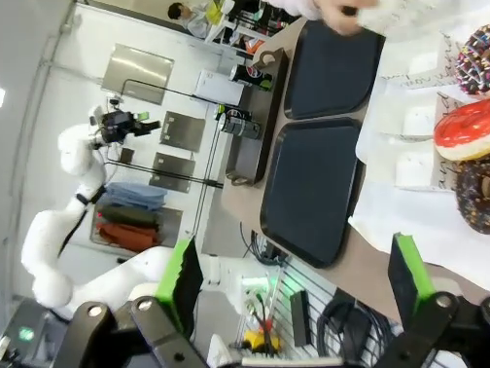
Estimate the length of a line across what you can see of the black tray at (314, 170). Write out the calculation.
Physical size ≈ 25.8 cm
Edge pixels: (296, 255), (325, 120)
Size in the image = sqrt((325 - 296)^2 + (255 - 120)^2) = 138 px
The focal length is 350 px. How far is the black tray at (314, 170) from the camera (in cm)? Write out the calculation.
Depth = focal length * physical size / size in the image = 350 * 25.8 / 138 = 65.4 cm
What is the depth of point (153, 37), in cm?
396.0
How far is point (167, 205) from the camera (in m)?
3.958
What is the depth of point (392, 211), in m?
0.426
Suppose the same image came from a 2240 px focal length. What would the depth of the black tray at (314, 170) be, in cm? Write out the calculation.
Depth = focal length * physical size / size in the image = 2240 * 25.8 / 138 = 418.8 cm
